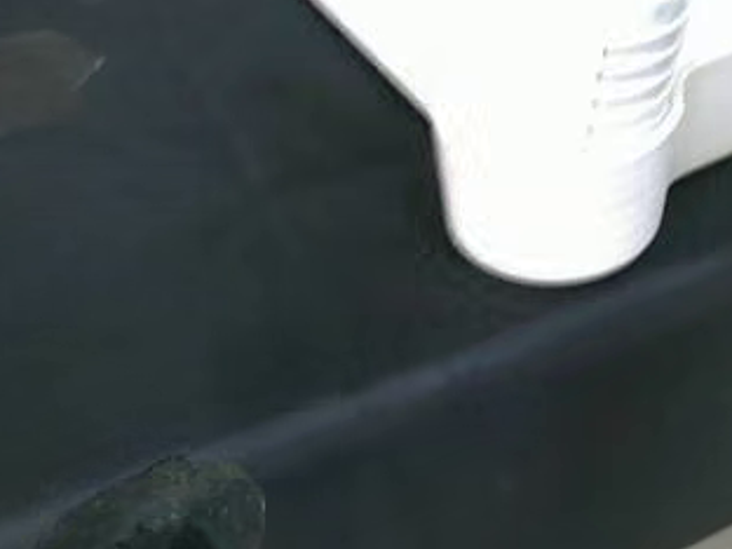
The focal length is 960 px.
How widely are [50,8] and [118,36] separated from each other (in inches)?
1.35

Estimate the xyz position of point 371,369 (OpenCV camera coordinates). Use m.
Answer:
(0.001, 0.021, 0.211)

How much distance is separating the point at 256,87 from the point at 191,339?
99 millimetres

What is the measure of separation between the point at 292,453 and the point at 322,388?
0.051ft

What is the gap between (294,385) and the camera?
21.0 centimetres

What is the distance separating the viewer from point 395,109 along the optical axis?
0.281 meters

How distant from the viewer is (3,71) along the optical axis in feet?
1.037

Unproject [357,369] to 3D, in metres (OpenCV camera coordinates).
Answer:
(-0.002, 0.021, 0.211)

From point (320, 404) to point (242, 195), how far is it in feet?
0.248

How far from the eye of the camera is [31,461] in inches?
8.19

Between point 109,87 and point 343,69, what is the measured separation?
0.070 metres

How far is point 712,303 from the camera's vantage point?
215 millimetres

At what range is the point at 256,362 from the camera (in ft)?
0.713

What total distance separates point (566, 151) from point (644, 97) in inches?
0.77

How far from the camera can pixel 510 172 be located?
8.33 inches

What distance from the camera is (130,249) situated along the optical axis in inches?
9.85

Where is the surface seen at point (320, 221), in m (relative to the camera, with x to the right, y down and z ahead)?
(-0.011, -0.013, 0.249)

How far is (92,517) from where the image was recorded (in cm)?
7.9
